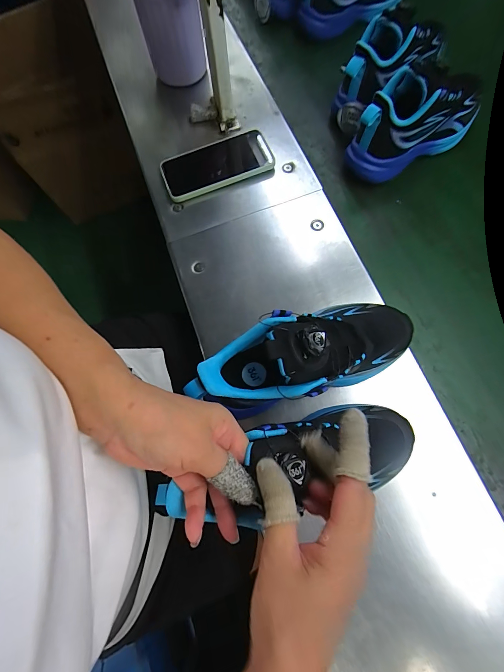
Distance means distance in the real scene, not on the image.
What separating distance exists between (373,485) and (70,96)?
3.726ft

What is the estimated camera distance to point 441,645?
0.950 feet

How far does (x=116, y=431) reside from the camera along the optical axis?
0.198 meters

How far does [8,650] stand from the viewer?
0.375ft

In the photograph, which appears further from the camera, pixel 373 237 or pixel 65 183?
pixel 65 183

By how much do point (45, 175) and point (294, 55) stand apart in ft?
3.008

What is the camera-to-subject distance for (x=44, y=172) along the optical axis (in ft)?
3.447

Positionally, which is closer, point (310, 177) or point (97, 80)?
point (310, 177)

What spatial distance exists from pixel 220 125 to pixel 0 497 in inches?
21.61

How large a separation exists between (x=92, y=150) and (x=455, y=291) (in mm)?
1119

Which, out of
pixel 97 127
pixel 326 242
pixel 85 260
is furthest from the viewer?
pixel 85 260

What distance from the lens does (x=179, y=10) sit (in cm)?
43.6

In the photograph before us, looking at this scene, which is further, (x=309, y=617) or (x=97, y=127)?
(x=97, y=127)

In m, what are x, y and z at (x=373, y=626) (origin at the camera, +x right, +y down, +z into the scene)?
(0.115, 0.276, 0.296)

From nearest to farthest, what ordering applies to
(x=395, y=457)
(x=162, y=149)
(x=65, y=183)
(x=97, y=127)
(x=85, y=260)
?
(x=395, y=457), (x=162, y=149), (x=97, y=127), (x=65, y=183), (x=85, y=260)

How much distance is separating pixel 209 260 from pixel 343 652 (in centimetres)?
44.8

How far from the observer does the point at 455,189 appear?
458 millimetres

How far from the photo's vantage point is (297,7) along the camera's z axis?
0.561m

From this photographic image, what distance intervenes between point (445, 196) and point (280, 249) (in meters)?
0.263

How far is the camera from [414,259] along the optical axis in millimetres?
442

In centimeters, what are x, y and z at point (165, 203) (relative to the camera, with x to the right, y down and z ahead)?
(-12.8, -19.6, 46.0)

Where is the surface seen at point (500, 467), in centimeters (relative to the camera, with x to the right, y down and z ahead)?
(27.6, 14.6, 34.6)

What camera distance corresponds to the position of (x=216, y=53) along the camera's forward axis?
414 millimetres
